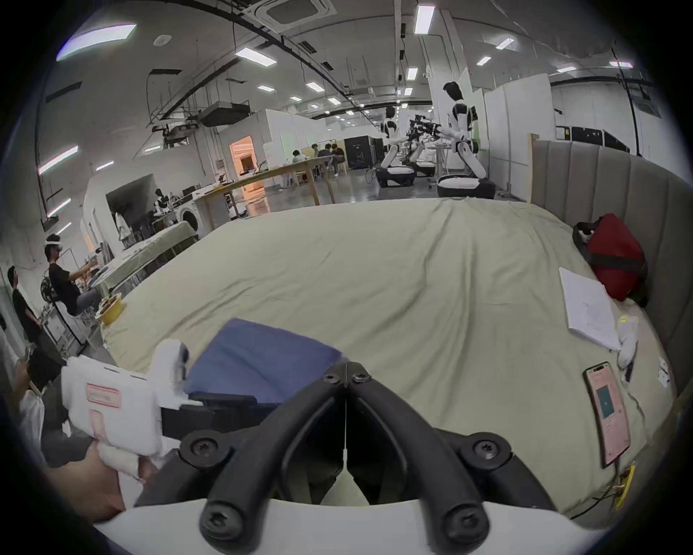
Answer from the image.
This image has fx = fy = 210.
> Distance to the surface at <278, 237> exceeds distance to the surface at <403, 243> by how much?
249mm.
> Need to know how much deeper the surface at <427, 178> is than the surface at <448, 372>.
3738mm.
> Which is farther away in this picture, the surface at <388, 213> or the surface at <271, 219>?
The surface at <271, 219>.
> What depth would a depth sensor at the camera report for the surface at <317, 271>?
500mm.
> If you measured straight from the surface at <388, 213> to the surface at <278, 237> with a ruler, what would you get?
468mm.
